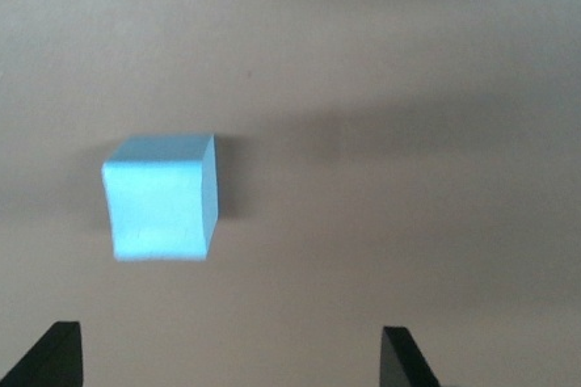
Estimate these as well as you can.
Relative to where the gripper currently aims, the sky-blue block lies 5 centimetres to the left and 4 centimetres up.
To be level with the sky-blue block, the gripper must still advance 13 centimetres.
